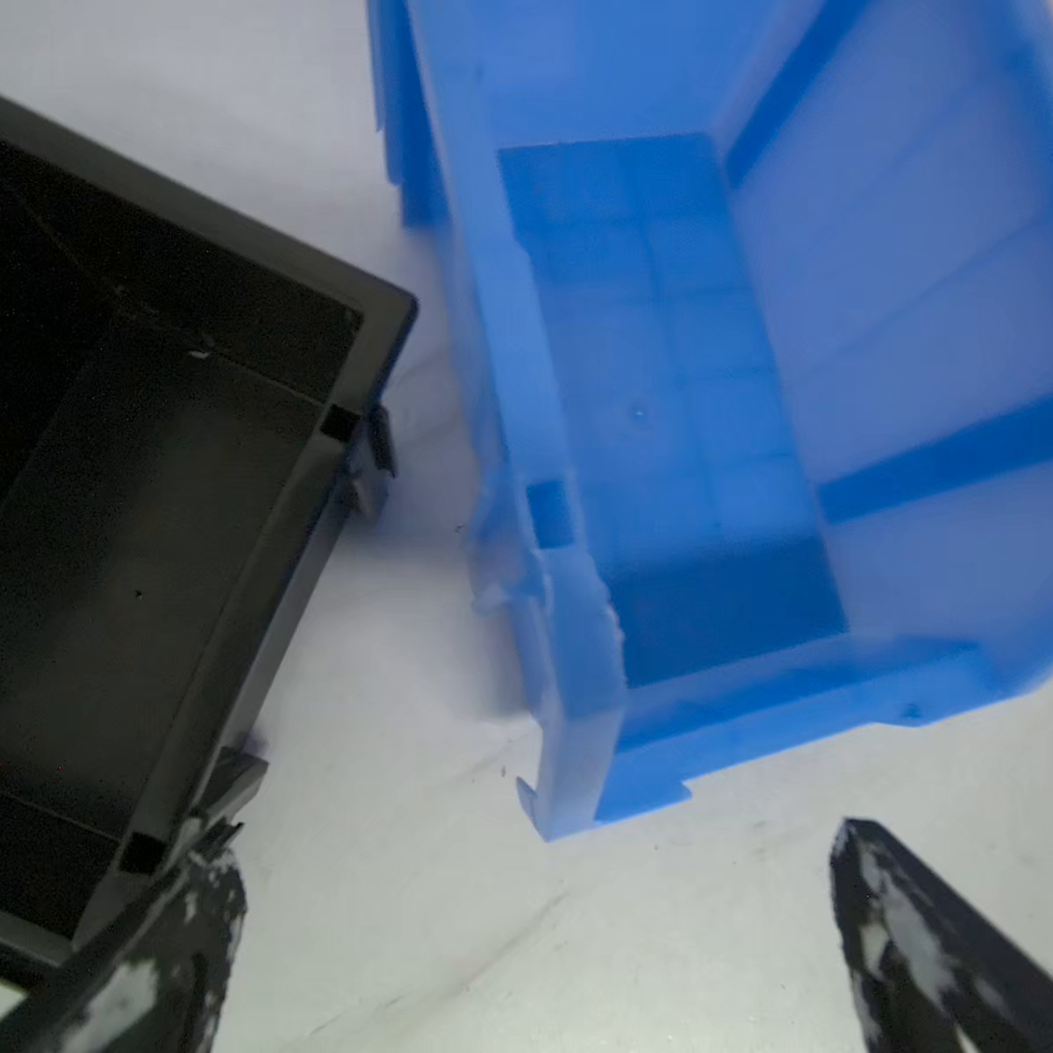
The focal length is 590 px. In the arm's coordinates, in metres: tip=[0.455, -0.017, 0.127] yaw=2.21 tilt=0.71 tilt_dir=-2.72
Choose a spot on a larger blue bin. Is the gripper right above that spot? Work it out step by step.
Larger blue bin: pixel (836, 414)
Spot straight below the gripper: (442, 764)
Offset right in the picture: about 0.138 m
Offset up in the picture: about 0.114 m
Picture right, in the arm's axes = (cos(yaw), sin(yaw)) = (cos(2.21), sin(2.21)) = (-0.597, 0.803)
Picture up, in the arm's axes = (-sin(yaw), cos(yaw)) = (-0.803, -0.597)
Move = offset right * picture right + offset up * picture up = 0.138 * (-0.597, 0.803) + 0.114 * (-0.803, -0.597) = (-0.174, 0.043) m
Goal = tip + move = (0.455, -0.017) + (-0.174, 0.043) = (0.281, 0.026) m
Distance to move = sqrt((-0.174)^2 + 0.043^2) = 0.179 m
Lined up (within 0.02 m)? 0.179 >= 0.02, so no
